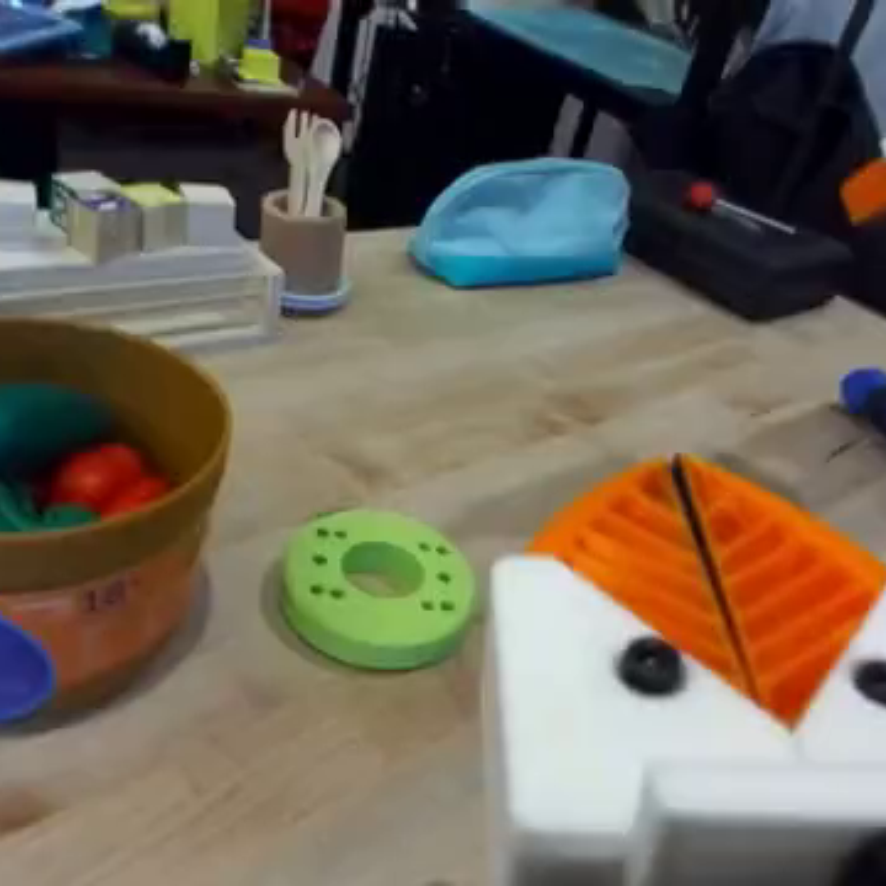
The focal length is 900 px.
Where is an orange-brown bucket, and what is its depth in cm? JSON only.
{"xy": [8, 623], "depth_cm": 27.6}
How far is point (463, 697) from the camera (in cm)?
37.8
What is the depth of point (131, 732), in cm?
32.6
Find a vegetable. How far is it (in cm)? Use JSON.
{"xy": [25, 422], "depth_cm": 30.5}
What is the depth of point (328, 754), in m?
0.338
